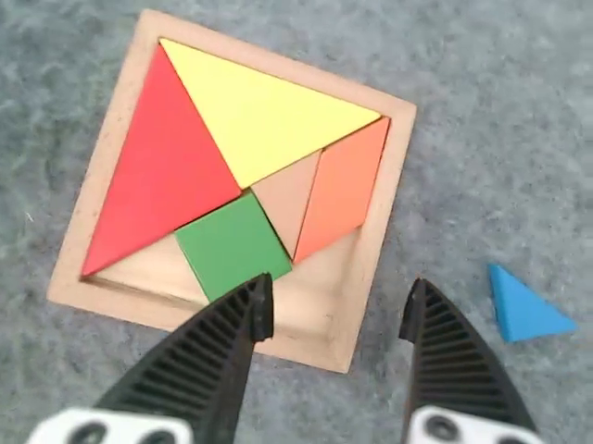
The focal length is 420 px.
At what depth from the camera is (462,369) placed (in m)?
0.090

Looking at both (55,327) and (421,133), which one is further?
(421,133)

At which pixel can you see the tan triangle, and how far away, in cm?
(288, 199), 17.8 cm

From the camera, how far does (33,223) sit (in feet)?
0.578

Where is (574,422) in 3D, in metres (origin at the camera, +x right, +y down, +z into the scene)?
(0.134, 0.098, 0.199)

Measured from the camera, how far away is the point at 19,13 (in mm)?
190

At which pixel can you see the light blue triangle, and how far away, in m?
(523, 311), 0.190 m

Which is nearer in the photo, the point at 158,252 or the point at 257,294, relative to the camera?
the point at 257,294

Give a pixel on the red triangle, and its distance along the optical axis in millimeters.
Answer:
(158, 175), 176 millimeters

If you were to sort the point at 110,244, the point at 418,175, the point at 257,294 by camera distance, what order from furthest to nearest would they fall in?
the point at 418,175 > the point at 110,244 > the point at 257,294

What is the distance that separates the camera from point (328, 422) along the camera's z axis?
0.596ft

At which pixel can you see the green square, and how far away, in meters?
(229, 242), 0.173 meters

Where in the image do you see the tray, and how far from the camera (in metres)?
[393, 181], 0.187 metres

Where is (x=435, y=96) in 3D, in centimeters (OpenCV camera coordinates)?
(6.8, -5.7, 20.0)

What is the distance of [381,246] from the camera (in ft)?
0.622

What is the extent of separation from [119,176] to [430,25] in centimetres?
15.9

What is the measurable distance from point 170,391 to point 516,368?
17.5 cm

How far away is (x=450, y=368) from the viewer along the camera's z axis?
3.55 inches

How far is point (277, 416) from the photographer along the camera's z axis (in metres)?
0.179

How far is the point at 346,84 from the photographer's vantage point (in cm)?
18.9

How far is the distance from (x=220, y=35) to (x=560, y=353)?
214 mm

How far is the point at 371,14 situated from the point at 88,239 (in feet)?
0.526
